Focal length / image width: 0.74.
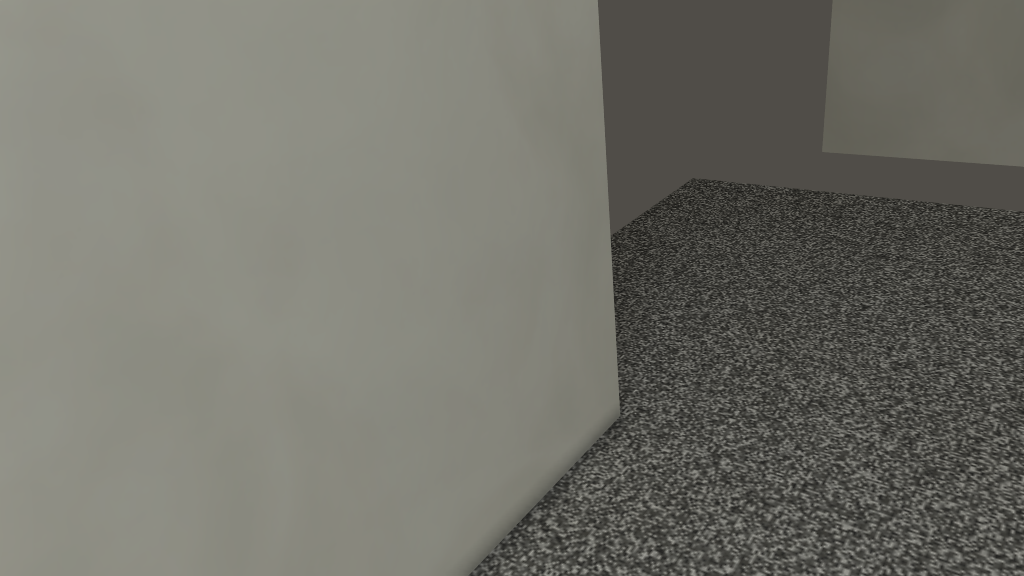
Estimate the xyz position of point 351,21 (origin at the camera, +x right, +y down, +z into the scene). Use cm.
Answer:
(-15.5, -25.8, 73.6)

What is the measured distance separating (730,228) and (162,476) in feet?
5.74

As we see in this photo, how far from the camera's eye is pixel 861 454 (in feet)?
3.99

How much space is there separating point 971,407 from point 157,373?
1.27 m

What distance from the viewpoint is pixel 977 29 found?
224.2 centimetres

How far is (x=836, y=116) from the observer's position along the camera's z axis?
8.454 ft

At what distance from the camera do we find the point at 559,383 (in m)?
1.18

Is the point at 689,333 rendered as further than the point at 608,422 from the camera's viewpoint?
Yes

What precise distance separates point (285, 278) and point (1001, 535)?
3.279ft

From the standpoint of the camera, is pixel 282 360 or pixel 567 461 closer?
pixel 282 360

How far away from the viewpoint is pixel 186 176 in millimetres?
629

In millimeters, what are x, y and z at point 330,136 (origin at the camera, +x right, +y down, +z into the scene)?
(-177, -148, 741)

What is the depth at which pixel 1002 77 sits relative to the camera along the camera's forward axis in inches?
88.70

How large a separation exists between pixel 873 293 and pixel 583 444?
83.6 cm

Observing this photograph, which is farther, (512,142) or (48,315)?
(512,142)

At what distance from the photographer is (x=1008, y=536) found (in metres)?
1.03

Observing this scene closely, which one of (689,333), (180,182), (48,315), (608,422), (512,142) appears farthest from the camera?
(689,333)

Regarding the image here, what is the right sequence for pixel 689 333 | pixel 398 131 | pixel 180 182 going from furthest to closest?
pixel 689 333 → pixel 398 131 → pixel 180 182

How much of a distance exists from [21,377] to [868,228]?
6.468 feet

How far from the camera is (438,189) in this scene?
87.9 cm

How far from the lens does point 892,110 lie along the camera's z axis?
2.47 meters

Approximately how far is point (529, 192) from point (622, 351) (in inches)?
25.46

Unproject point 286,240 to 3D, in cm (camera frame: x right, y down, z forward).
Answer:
(-21.4, -4.5, 72.1)
